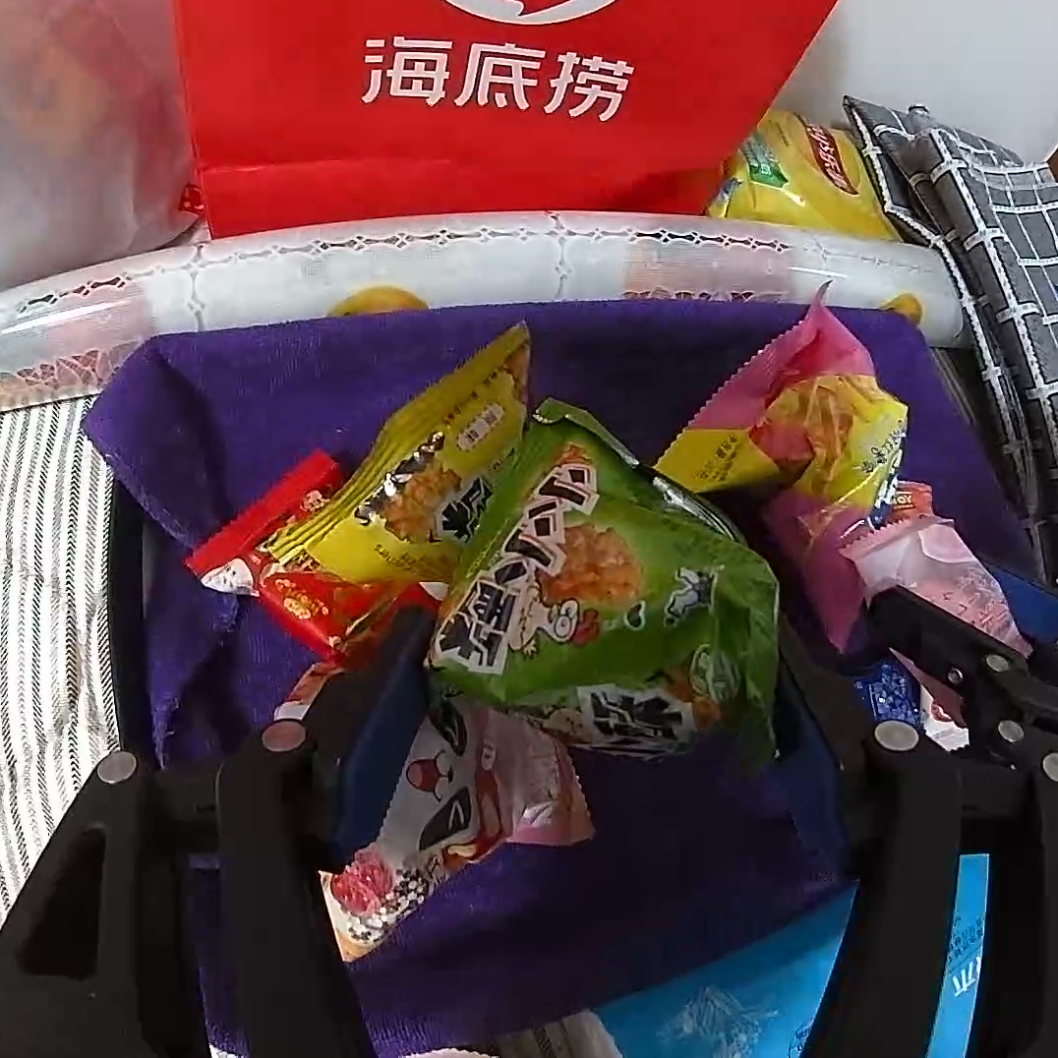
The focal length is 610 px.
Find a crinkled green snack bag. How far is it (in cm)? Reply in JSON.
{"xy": [610, 597], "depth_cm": 10.0}
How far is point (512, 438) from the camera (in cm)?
13.3
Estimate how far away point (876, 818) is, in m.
0.062
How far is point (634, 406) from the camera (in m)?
0.225
